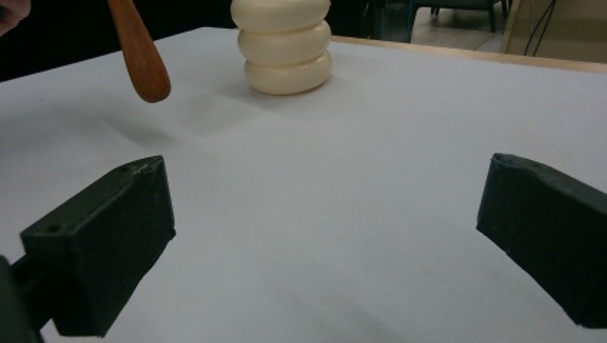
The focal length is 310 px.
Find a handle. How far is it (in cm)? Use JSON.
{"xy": [148, 75], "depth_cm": 25.0}
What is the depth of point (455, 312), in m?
0.136
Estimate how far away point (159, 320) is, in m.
0.147
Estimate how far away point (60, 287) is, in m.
0.058
